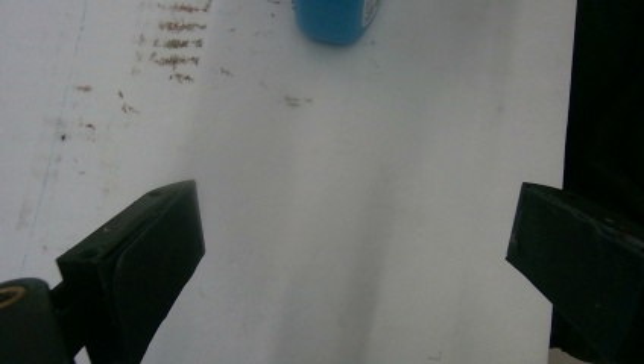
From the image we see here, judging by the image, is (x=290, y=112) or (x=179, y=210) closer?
(x=179, y=210)

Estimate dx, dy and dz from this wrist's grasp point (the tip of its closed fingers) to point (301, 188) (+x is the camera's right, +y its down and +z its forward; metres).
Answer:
(-0.022, -0.004, 0.076)

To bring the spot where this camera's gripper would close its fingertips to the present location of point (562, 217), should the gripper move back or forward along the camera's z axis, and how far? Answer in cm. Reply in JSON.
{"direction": "back", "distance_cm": 4.5}

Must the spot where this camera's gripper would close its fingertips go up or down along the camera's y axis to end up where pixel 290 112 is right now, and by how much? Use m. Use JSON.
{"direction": "up", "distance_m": 0.048}

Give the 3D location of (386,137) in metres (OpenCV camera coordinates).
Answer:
(0.037, -0.026, 0.193)

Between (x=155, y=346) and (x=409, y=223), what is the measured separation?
15.7 cm

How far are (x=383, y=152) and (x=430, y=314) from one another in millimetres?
94

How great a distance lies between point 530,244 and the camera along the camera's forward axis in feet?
0.25

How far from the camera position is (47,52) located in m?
0.20

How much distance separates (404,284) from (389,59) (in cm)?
13.2

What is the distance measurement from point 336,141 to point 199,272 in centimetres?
10.7

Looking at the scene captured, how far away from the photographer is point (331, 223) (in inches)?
7.38

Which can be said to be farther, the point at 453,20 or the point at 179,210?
the point at 453,20

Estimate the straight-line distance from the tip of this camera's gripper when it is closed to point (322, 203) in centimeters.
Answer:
7.6

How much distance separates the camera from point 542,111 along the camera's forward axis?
194 mm

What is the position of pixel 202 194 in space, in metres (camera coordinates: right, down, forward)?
(-0.069, 0.007, 0.190)

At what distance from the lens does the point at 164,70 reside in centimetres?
19.9

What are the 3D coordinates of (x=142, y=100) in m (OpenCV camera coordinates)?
(-0.108, -0.049, 0.197)

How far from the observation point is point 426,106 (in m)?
0.20

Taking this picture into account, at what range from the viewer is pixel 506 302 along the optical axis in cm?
18.2

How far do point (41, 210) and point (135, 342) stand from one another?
176 mm

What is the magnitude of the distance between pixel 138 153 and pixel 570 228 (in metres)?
0.20

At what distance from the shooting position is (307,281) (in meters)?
0.18

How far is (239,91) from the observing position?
0.20 metres

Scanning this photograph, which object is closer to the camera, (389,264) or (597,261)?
(597,261)
